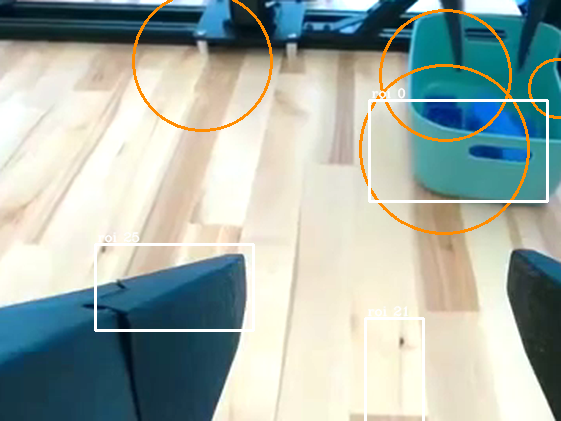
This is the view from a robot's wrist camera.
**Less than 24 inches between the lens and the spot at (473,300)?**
Yes.

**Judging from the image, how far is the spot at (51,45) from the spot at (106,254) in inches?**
Estimated: 14.5 inches.

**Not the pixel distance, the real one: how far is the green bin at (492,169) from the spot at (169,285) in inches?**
Roughly 14.0 inches.

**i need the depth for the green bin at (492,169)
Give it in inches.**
The green bin at (492,169) sits about 15.1 inches away.

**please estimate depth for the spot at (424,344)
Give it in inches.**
It's about 13.1 inches away.

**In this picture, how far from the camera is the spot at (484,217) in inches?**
16.1 inches.

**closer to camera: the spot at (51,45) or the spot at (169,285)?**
The nearer one is the spot at (169,285).

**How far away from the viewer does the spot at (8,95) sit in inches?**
I'd estimate 22.2 inches.

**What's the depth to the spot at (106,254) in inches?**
The camera is 15.8 inches from the spot at (106,254).

